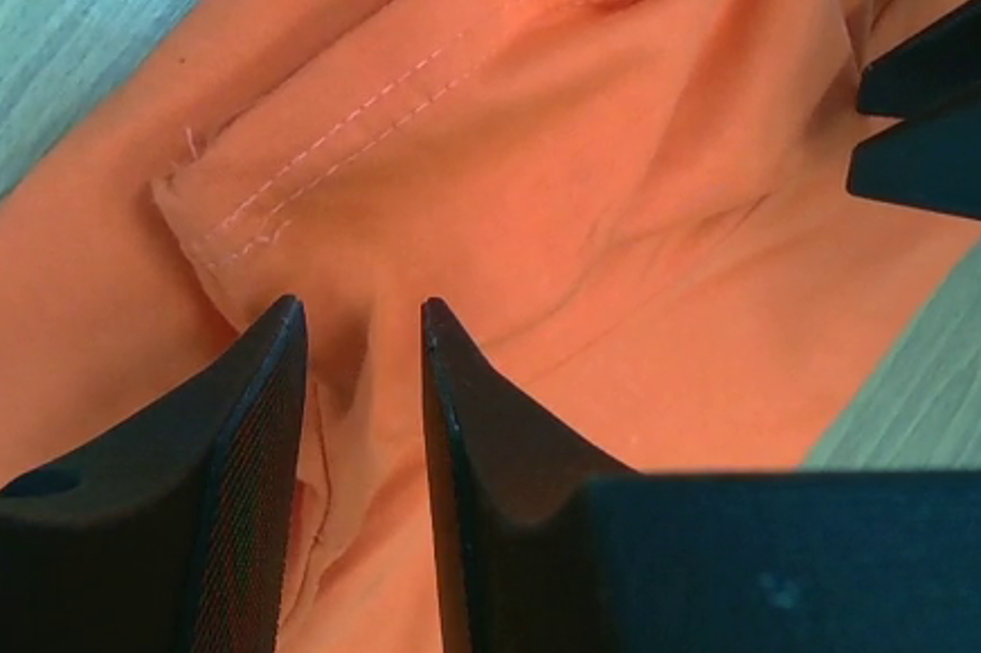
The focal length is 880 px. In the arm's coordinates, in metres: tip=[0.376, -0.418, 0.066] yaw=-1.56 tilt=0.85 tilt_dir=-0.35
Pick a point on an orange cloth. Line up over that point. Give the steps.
Orange cloth: at (527, 75)
Spot straight below the gripper: (335, 301)
Error right in the image ≈ 0.034 m
Error up in the image ≈ 0.041 m
Image right, in the arm's axes = (cos(yaw), sin(yaw)) = (cos(-1.56), sin(-1.56)) = (0.011, -1.000)
Image up, in the arm's axes = (-sin(yaw), cos(yaw)) = (1.000, 0.011)
Move = error right * image right + error up * image up = 0.034 * (0.011, -1.000) + 0.041 * (1.000, 0.011) = (0.041, -0.034) m
New position = tip + move = (0.376, -0.418) + (0.041, -0.034) = (0.417, -0.452) m
Length of the move = sqrt(0.041^2 + (-0.034)^2) = 0.053 m
Lined up before the move (within 0.02 m)? 0.053 >= 0.02, so no
